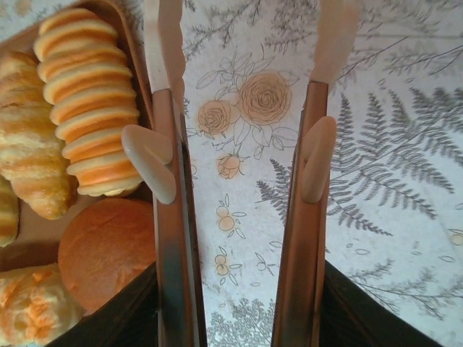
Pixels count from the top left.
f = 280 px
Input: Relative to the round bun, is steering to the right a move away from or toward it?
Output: away from
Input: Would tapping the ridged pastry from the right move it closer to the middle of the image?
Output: no
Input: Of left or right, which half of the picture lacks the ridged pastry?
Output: right
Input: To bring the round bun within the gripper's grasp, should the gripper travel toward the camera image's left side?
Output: yes
